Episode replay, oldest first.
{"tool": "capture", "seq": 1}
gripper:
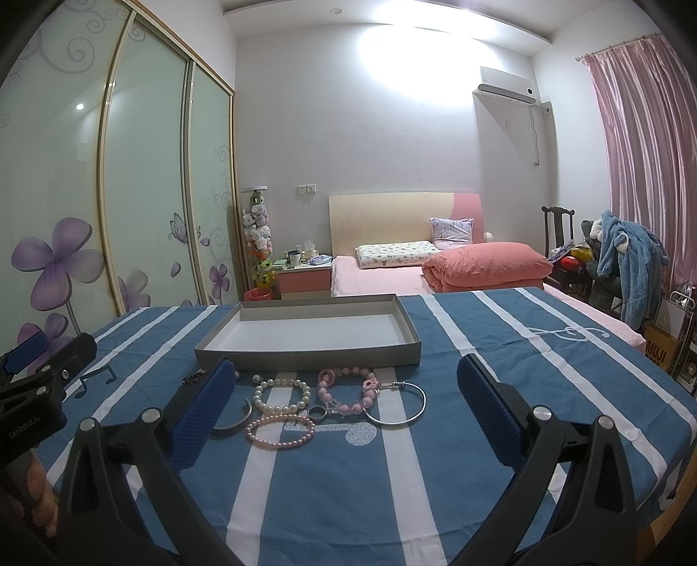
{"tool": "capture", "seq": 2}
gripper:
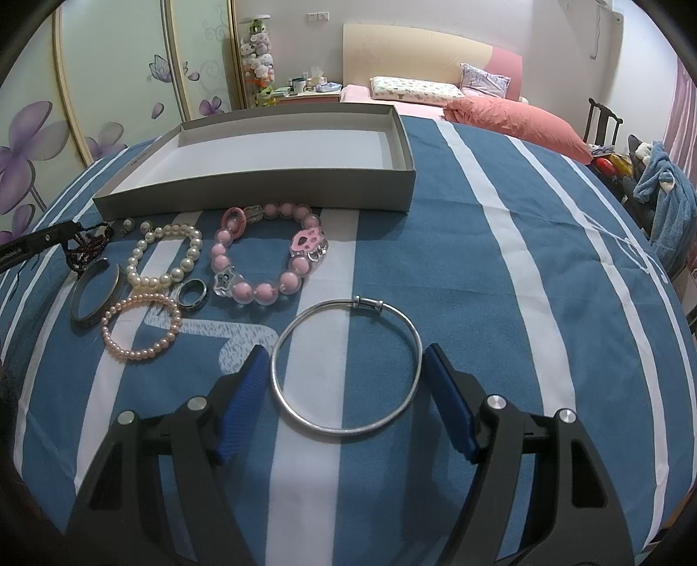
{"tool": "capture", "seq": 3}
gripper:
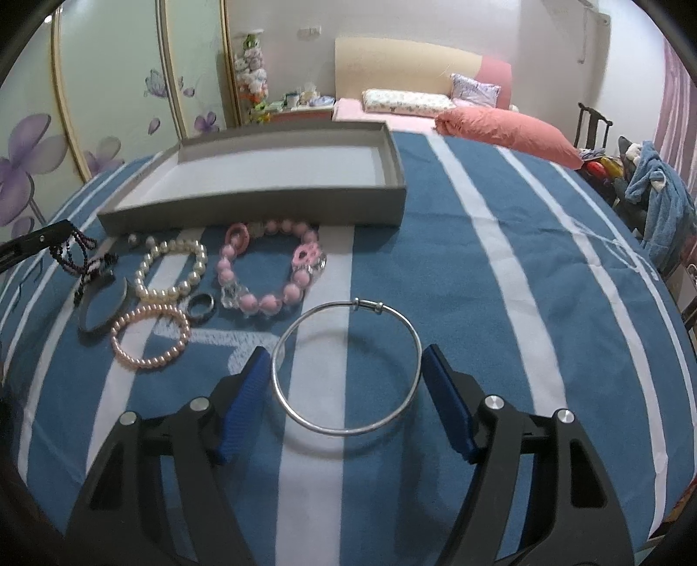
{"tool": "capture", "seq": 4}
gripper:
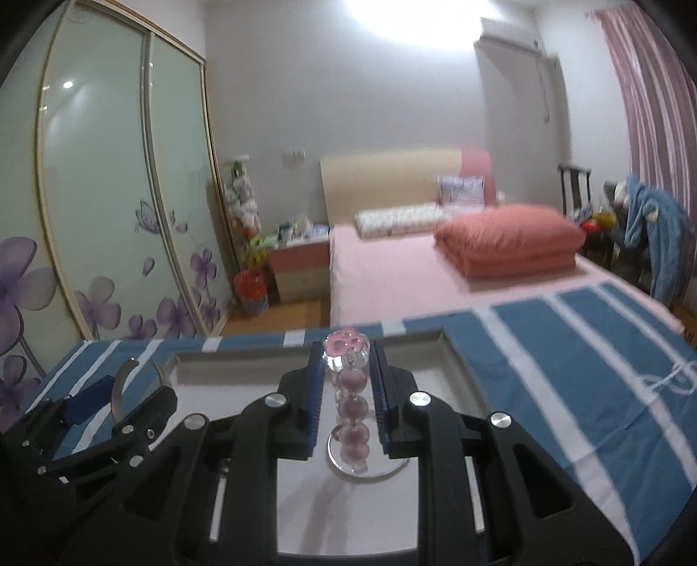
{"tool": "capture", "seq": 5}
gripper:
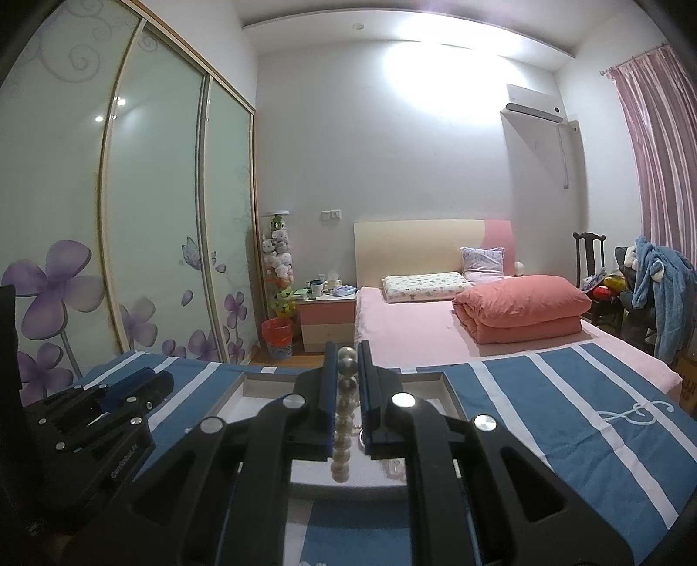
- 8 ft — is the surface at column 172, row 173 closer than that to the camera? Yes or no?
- Yes
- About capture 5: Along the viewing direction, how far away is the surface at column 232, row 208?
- 6.0 ft
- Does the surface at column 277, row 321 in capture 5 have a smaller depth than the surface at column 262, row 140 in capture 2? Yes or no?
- No
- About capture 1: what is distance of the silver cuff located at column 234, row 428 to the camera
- 0.8 ft
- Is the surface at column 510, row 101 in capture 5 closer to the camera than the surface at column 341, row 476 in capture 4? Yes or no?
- No
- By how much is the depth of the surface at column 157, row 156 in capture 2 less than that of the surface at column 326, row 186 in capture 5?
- 6.4 ft
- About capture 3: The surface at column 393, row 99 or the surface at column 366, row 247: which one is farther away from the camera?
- The surface at column 393, row 99
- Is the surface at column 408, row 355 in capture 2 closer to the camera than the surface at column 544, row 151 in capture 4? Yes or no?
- Yes
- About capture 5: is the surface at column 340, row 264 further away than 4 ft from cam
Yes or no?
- Yes
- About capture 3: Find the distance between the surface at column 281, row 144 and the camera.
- 1.1 ft
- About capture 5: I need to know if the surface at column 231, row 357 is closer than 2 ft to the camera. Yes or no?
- No
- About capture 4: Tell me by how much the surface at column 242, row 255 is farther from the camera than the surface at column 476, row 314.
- 5.7 ft
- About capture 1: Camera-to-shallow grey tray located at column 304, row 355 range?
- 1.1 ft
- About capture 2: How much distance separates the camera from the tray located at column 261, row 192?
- 0.6 ft
